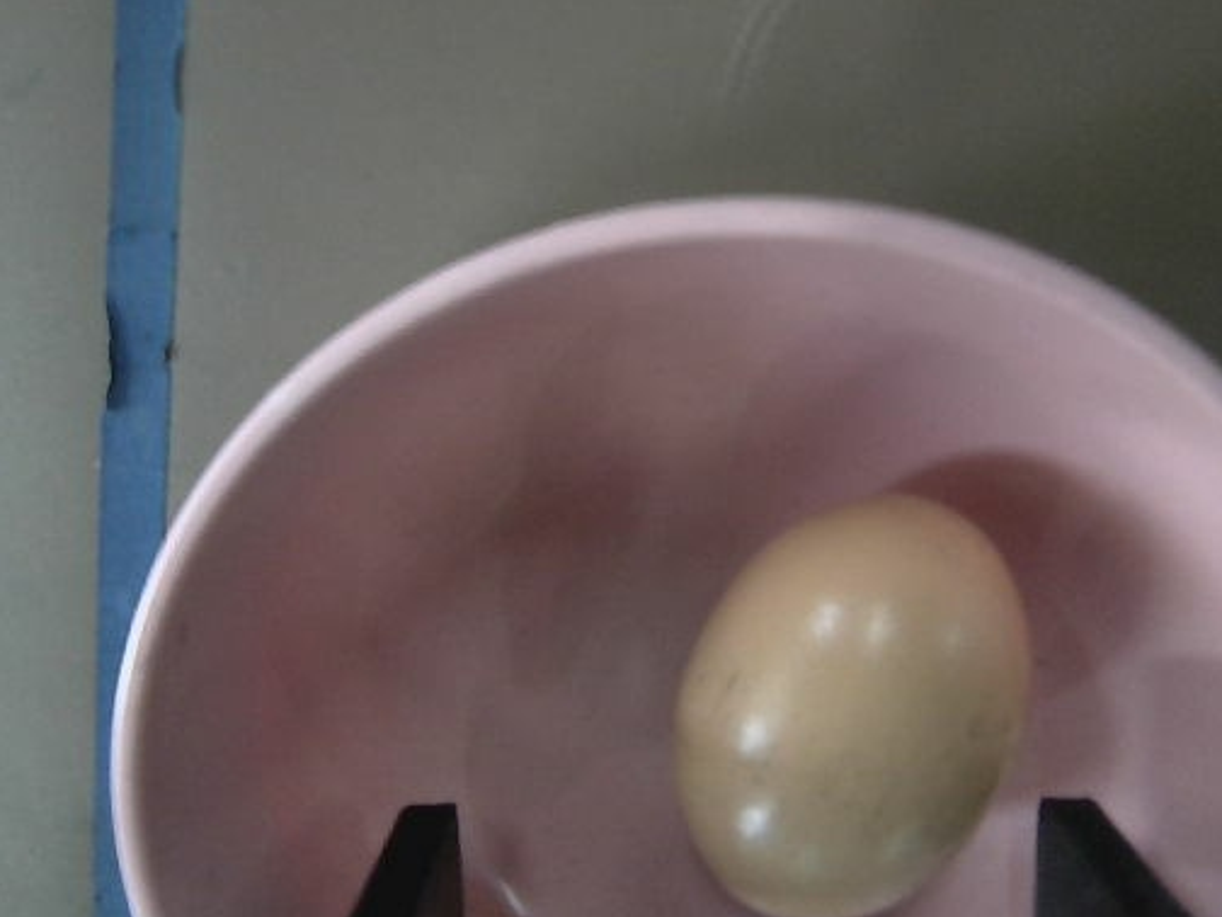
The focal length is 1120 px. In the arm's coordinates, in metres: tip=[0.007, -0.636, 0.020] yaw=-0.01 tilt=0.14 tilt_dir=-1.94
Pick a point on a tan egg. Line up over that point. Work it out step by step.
Tan egg: at (859, 707)
Where the gripper would land: (743, 843)
Gap right in the picture ≈ 0.013 m
Gap up in the picture ≈ 0.034 m
Picture right, in the arm's axes = (cos(yaw), sin(yaw)) = (cos(-0.01), sin(-0.01)) = (1.000, -0.010)
Picture up, in the arm's axes = (-sin(yaw), cos(yaw)) = (0.010, 1.000)
Move = gap right × picture right + gap up × picture up = 0.013 × (1.000, -0.010) + 0.034 × (0.010, 1.000) = (0.013, 0.034) m
New position = tip + move = (0.007, -0.636) + (0.013, 0.034) = (0.020, -0.602) m
Length of the move = √(0.013² + 0.034²) = 0.036 m
Lined up before the move (within 0.02 m)? 0.036 ≥ 0.02, so no
